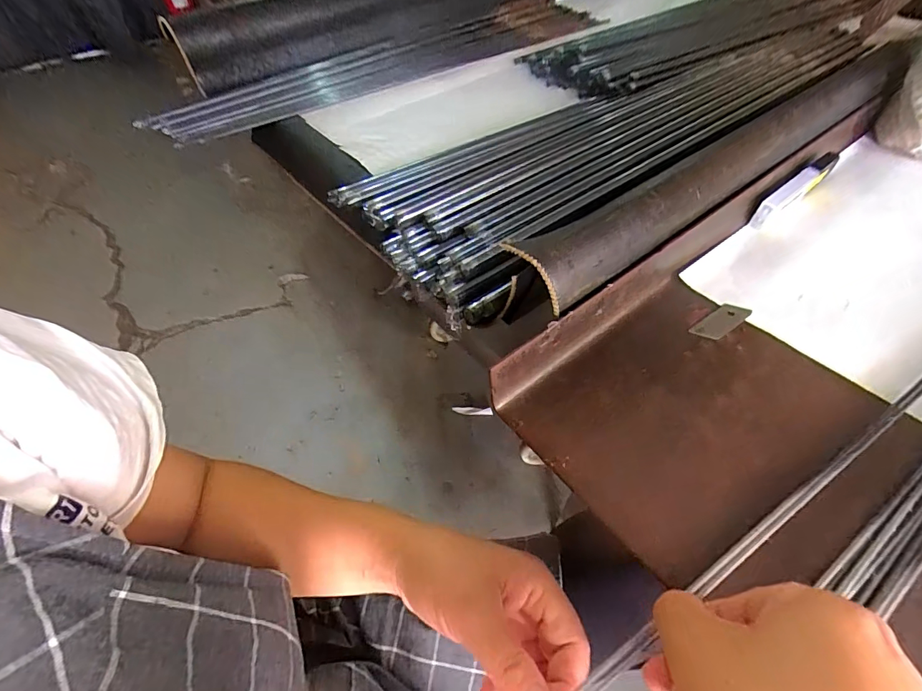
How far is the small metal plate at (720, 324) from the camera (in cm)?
30.4
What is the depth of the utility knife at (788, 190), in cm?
37.2
